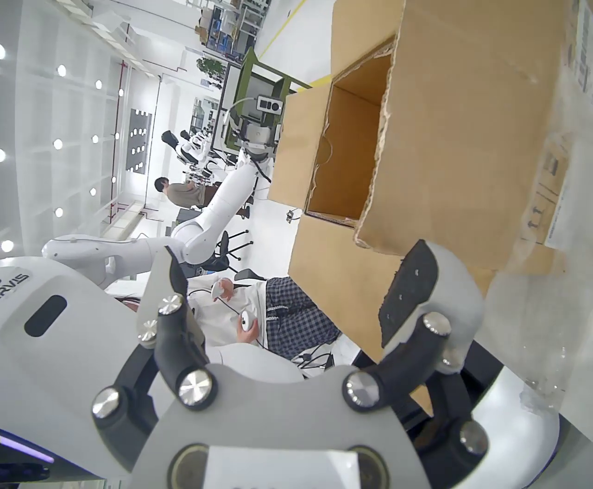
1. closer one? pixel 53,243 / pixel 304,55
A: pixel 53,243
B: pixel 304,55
A
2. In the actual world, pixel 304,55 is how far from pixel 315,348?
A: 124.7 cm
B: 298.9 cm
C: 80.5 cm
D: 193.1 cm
B
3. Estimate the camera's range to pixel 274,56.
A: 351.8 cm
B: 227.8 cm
A
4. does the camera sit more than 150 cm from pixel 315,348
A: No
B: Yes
A
